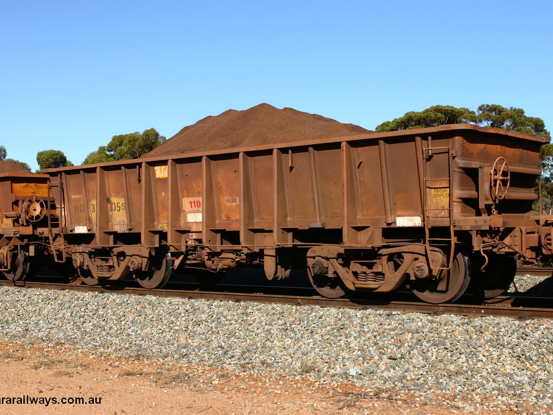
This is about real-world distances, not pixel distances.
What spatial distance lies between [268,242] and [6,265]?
26.5ft

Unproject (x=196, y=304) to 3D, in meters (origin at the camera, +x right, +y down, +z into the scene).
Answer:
(-1.46, 1.78, 10.10)

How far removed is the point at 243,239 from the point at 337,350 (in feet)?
12.9

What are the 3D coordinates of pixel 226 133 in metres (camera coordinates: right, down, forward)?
(-4.93, -7.34, 54.83)

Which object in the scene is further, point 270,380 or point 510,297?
point 510,297

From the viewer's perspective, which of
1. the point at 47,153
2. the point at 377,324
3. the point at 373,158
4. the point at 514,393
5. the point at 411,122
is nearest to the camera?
the point at 514,393

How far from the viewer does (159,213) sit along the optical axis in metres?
12.3

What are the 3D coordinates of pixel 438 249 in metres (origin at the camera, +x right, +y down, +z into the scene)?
(2.59, 0.67, 8.88)

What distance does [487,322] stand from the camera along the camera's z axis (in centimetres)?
757

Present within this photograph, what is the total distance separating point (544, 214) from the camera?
8778 millimetres

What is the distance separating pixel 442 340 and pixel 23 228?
37.8 ft

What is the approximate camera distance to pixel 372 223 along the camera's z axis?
9.65 m

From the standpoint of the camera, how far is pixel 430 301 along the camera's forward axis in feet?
31.0

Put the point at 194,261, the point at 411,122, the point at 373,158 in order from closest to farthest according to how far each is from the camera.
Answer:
the point at 373,158, the point at 194,261, the point at 411,122

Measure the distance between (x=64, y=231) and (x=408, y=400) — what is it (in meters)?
10.6

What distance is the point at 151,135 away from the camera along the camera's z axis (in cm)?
5675

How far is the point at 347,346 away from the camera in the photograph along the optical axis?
748cm

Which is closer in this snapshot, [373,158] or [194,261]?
[373,158]

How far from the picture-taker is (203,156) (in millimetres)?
11329

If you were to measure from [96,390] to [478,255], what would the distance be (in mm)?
6759

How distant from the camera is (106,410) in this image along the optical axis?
566cm

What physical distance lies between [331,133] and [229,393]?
44.2 meters
